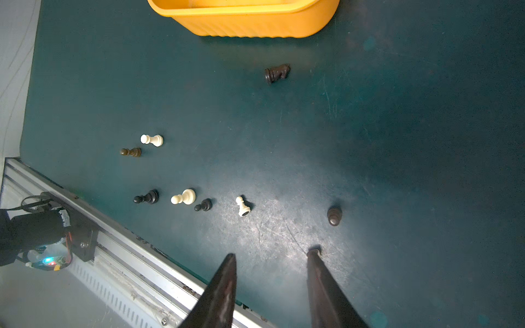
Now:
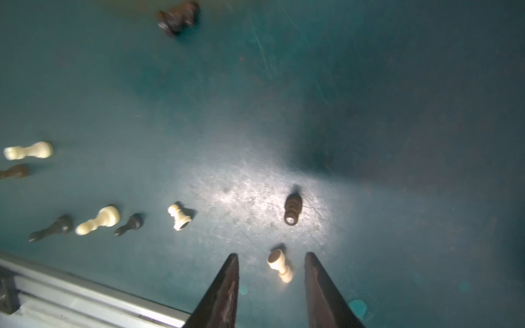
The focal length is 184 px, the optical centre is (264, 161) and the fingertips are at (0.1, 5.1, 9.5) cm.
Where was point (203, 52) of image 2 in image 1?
[287, 96]
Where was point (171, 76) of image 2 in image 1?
[261, 107]
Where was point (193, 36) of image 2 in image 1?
[282, 85]
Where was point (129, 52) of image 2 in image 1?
[237, 89]
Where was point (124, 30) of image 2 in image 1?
[238, 75]
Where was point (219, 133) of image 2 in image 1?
[286, 150]
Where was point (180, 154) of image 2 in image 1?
[253, 160]
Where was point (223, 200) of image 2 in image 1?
[278, 200]
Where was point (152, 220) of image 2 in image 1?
[219, 205]
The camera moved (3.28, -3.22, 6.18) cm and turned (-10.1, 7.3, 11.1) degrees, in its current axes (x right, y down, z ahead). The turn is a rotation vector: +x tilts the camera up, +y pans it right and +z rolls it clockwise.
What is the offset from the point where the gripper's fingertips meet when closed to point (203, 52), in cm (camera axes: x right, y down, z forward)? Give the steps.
Match in image 1: (287, 96)
Lens distortion: small
With the camera's turn undone = (287, 96) rotated by (10.1, -7.3, -11.1) degrees = (247, 56)
Shift in x = 247 - 203 = 44 px
Pixels from centre = 247 - 264 = -17 px
Depth = (focal length * move right - pixels from centre * move ahead) / shift = (184 * 3.28 - (-17) * 6.18) / 44 = (603.52 - (-105.06)) / 44 = 708.58 / 44 = 16.1 cm
Right of the camera ~ -5.4 cm
Down from the camera ~ -9.0 cm
Offset = (right, down, depth) - fingertips = (-5.4, -9.0, 16.1) - (0.1, 5.1, 9.5) = (-5.5, -14.1, 6.6) cm
Would closing now pinch that exact spot? no
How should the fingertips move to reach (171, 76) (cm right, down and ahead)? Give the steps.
Match in image 1: (261, 107)
Lens distortion: small
With the camera's turn undone = (261, 107) rotated by (10.1, -7.3, -11.1) degrees = (222, 73)
Shift in x = 222 - 171 = 51 px
Pixels from centre = 222 - 264 = -42 px
Depth = (focal length * move right - pixels from centre * move ahead) / shift = (184 * 3.28 - (-42) * 6.18) / 51 = (603.52 - (-259.56)) / 51 = 863.08 / 51 = 16.9 cm
Right of the camera ~ -8.6 cm
Down from the camera ~ -7.3 cm
Offset = (right, down, depth) - fingertips = (-8.6, -7.3, 16.9) - (0.1, 5.1, 9.5) = (-8.7, -12.4, 7.4) cm
Would closing now pinch that exact spot? no
